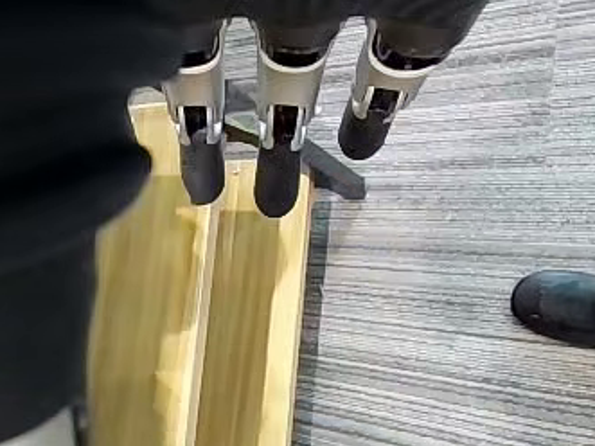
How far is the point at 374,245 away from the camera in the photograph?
0.618 m

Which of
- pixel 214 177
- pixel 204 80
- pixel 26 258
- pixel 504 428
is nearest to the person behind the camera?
pixel 26 258

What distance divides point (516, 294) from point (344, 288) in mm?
176

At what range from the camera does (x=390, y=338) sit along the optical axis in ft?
1.958

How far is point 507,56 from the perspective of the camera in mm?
580

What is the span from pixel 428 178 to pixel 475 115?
0.259 ft

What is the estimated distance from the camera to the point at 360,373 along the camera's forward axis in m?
0.606

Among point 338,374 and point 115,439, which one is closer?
point 115,439

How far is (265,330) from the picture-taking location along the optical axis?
55.0 centimetres

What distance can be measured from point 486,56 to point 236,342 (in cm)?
39.6

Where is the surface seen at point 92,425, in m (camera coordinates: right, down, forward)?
(-0.155, 0.154, 0.398)

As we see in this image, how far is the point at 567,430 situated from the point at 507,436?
51 mm

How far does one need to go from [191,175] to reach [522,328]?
18.63 inches

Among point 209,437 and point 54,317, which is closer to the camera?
point 54,317

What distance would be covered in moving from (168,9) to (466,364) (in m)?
0.563

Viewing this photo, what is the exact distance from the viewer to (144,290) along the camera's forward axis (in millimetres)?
394

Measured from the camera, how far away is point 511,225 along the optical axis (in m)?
0.559

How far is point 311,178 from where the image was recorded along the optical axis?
55.5 centimetres

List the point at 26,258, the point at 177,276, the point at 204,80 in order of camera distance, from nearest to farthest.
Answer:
the point at 26,258
the point at 204,80
the point at 177,276

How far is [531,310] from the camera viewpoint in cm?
53.2

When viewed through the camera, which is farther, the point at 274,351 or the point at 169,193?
the point at 274,351

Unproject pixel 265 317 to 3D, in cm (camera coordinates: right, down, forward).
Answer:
(-3.3, 9.7, 55.2)

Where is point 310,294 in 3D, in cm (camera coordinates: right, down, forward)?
(1.4, 8.4, 64.4)
